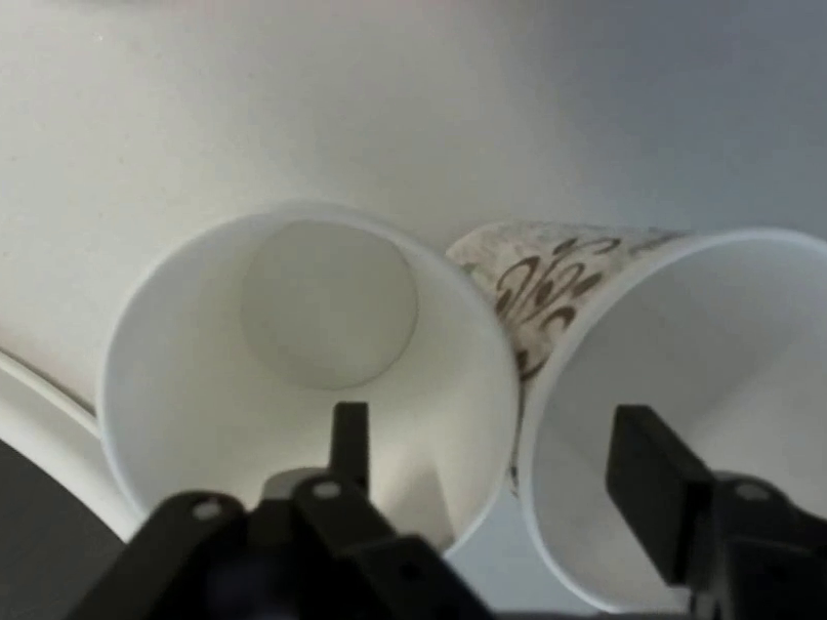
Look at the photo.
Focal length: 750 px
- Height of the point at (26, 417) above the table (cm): 3.2
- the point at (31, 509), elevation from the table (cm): 2.3
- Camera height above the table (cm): 26.2
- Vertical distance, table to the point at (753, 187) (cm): 0.0
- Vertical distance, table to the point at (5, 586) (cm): 2.2
